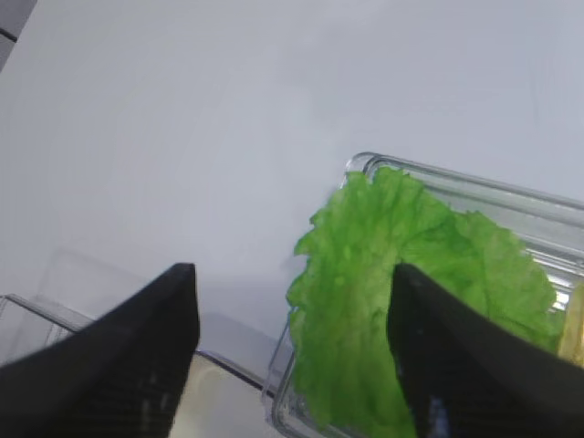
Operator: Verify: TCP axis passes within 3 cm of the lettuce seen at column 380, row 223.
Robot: No.
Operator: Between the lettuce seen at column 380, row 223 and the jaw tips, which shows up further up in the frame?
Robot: The lettuce seen at column 380, row 223 is further up in the frame.
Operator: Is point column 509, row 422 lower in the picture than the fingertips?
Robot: Yes.
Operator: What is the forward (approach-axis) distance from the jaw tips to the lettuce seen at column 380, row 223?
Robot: Along where the gripper points, the separation between its tips and the lettuce seen at column 380, row 223 is 81 mm.
